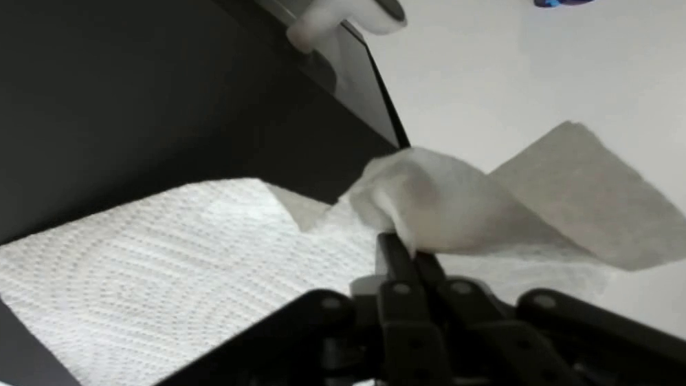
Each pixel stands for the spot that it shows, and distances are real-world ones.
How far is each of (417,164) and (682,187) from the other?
447 millimetres

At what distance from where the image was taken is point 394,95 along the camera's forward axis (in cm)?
40.8

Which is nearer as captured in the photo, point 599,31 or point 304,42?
point 304,42

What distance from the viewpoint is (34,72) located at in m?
0.167

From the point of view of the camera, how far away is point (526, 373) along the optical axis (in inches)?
3.57

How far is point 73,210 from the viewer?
0.192 meters

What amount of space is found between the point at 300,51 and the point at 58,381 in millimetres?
193

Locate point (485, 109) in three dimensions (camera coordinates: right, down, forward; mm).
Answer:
(116, -68, 426)

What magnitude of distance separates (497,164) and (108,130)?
1.138 feet

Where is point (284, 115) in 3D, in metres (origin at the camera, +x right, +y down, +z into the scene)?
(-0.022, -0.029, 0.189)

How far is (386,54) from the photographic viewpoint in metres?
0.392

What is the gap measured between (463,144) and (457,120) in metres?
0.023

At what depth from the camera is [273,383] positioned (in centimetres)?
9.9

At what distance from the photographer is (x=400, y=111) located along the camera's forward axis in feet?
1.359

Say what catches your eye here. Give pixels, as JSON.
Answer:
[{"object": "paper towel", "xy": [178, 271]}]

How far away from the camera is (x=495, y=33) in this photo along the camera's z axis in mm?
399

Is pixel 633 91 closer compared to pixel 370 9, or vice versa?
pixel 370 9

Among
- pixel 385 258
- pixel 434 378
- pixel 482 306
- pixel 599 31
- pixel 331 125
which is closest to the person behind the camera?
pixel 434 378
